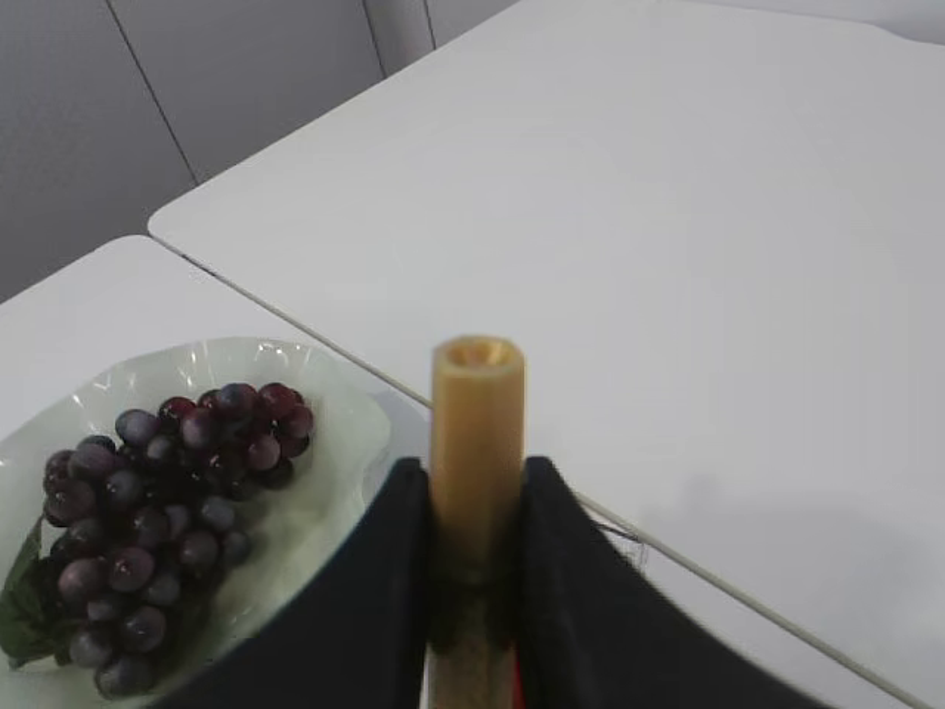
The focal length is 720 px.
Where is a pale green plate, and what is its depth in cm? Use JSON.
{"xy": [331, 429], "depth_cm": 38.9}
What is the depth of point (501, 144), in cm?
66.6
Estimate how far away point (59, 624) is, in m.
0.33
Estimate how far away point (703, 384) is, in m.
0.41
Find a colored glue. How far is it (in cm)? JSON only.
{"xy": [477, 423], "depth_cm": 9.7}
